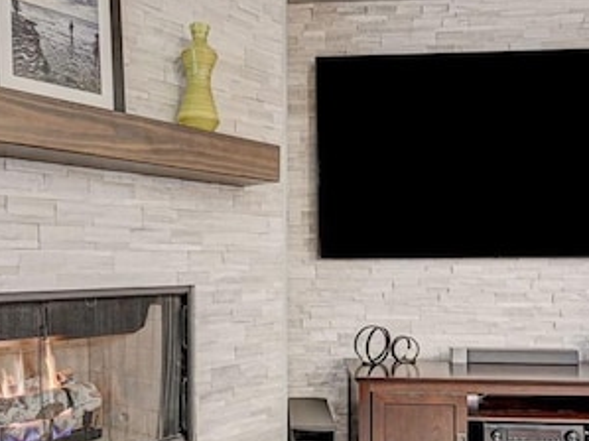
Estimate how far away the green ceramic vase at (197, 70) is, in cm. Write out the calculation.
Opposite edges: (198, 22), (197, 129)
Actual size ≈ 35.1 cm
Size in pixels = √((198 - 197)² + (129 - 22)²) = 107 px
Focal length ≈ 590 px
Depth = focal length · actual size / size in pixels = 590 · 35.1 / 107 = 193.5 cm
